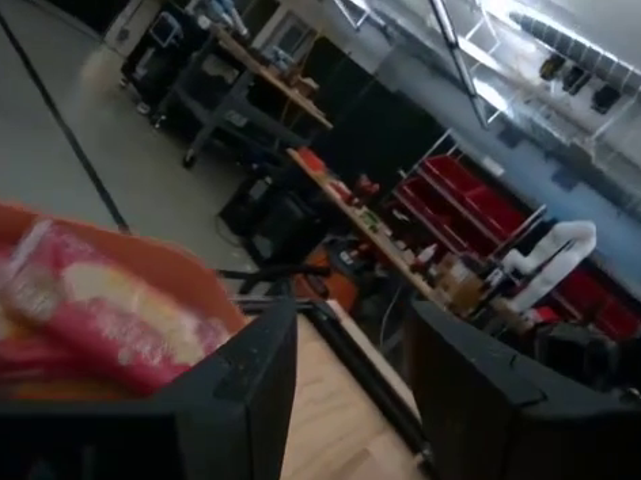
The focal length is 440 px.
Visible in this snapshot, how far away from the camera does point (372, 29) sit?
16.543 feet

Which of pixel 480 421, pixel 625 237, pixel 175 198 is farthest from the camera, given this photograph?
pixel 625 237

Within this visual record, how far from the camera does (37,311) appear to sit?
0.25 metres

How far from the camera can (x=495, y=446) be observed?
0.215 ft

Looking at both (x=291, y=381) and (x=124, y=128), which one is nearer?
(x=291, y=381)

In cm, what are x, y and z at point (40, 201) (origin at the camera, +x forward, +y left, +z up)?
(196.4, 126.7, 17.5)

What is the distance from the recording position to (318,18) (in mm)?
4939

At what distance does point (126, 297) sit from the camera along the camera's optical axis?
1.051ft

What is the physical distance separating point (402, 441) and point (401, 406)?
7.5 centimetres

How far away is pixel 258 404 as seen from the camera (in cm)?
6.3

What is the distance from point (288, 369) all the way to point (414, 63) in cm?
541.0

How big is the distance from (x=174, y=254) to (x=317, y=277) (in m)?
2.68

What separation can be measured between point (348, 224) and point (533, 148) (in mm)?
2623

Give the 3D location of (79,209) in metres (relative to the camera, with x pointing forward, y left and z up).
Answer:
(2.105, 1.164, 0.147)

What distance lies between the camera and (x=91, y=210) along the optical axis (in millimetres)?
2176

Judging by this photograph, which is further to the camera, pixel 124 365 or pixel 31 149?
pixel 31 149

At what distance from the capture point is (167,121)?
3.77 m

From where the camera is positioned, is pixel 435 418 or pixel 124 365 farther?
pixel 124 365

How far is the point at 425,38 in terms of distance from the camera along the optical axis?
4732 millimetres

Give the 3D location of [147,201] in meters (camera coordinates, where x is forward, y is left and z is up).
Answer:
(2.654, 1.049, 0.234)

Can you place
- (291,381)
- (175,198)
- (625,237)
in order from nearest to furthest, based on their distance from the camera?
1. (291,381)
2. (175,198)
3. (625,237)

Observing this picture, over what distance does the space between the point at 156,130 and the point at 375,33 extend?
2.81 metres

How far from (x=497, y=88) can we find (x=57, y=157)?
14.103 ft
